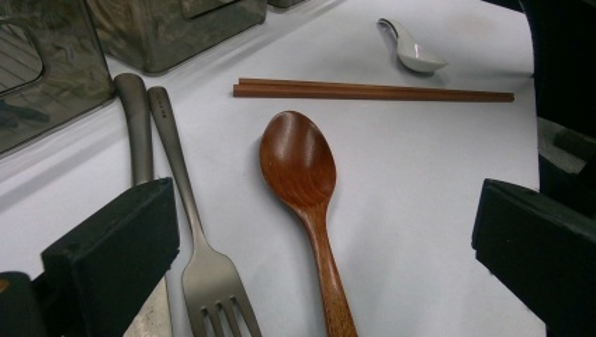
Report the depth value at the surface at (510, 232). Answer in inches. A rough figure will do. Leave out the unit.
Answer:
3
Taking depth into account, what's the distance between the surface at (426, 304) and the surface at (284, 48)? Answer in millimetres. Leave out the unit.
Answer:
233
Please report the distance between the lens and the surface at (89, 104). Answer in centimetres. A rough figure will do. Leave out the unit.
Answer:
18
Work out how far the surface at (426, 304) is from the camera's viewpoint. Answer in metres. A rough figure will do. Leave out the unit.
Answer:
0.14
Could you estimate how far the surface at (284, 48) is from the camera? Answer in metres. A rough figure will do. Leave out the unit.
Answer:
0.28
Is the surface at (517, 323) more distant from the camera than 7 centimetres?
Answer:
Yes
